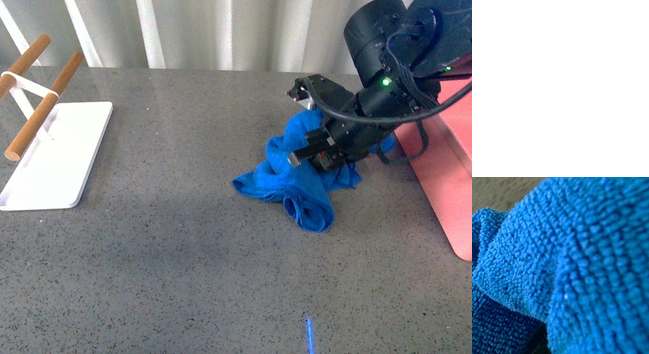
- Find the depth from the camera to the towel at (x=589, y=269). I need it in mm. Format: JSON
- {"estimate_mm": 56}
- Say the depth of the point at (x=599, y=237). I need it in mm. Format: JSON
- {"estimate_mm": 56}
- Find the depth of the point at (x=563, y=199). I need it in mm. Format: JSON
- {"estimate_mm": 65}
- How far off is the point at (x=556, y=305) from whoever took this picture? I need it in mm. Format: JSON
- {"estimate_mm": 61}
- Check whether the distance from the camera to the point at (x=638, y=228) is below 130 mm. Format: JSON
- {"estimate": true}
